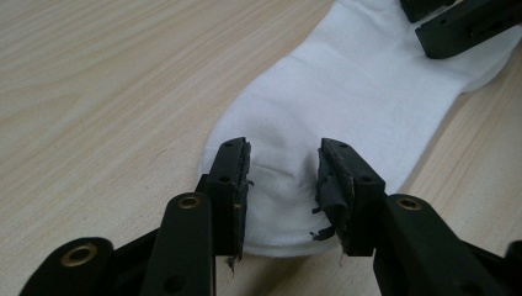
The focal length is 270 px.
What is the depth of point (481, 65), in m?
0.14
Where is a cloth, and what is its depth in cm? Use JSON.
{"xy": [356, 90], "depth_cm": 12.7}
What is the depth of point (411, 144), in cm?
11.0
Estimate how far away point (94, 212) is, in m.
0.11
